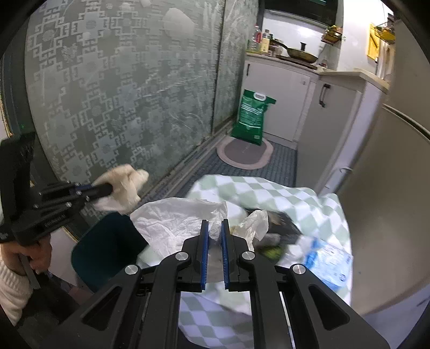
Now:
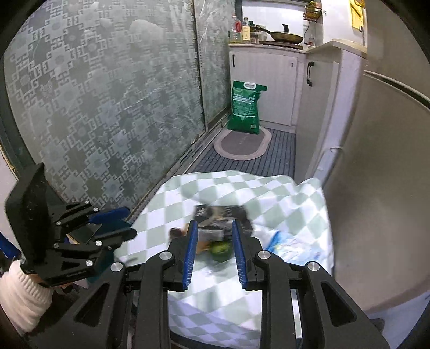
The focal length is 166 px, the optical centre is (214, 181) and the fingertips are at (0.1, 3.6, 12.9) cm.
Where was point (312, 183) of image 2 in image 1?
[333, 198]
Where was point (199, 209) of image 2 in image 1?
[250, 212]
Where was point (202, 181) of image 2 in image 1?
[238, 185]
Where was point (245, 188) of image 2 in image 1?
[280, 196]
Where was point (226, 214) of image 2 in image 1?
[280, 220]
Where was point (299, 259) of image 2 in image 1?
[337, 264]
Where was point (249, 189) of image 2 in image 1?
[283, 197]
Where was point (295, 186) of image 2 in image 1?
[318, 199]
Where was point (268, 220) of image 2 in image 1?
[303, 227]
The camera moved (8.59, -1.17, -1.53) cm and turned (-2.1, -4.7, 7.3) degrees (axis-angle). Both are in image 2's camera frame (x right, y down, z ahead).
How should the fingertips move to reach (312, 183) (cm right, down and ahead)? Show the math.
Same point in image 1: (333, 198)
Lens distortion: too large to triangulate
Depth by eye: about 27.1 cm
Right of the camera: about 18.5 cm
Down from the camera: about 0.4 cm
Offset = (right, down, depth) - fingertips = (18.5, 0.4, 27.1) - (0.1, 3.6, 12.9) = (18.4, -3.2, 14.2) cm
Between the fingers? no
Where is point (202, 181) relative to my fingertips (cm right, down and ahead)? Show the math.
Same point in image 1: (238, 185)
Lens distortion: small
Without the rotation = (238, 185) rotated by (2.1, 4.7, -7.3) degrees = (252, 175)
Parallax in x = 252 - 202 = 50 px
Pixels from centre = 252 - 214 = 38 px
Depth = (focal length * move right - pixels from centre * move ahead) / parallax = (166 * 8.59 - 38 * (-1.53)) / 50 = (1425.94 - (-58.14)) / 50 = 1484.08 / 50 = 29.7 cm
Right of the camera = (x - centre x) * depth / focal length = (202 - 214) * 29.7 / 166 = -2.1 cm
Down from the camera = (y - centre y) * depth / focal length = (181 - 181) * 29.7 / 166 = 0.0 cm
Offset = (right, down, depth) - fingertips = (-2.1, 0.0, 29.7) - (0.1, 3.6, 12.9) = (-2.2, -3.6, 16.8) cm
Between the fingers? no
